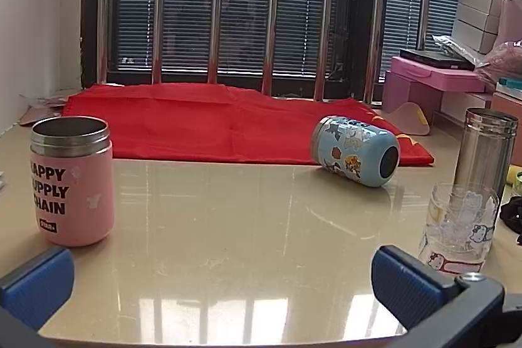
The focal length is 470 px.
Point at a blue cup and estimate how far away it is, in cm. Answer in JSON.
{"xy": [354, 150], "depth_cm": 60.3}
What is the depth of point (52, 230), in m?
0.410
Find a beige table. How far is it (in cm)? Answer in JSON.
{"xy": [226, 229], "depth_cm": 48.7}
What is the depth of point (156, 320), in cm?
33.7
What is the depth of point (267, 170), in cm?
67.0
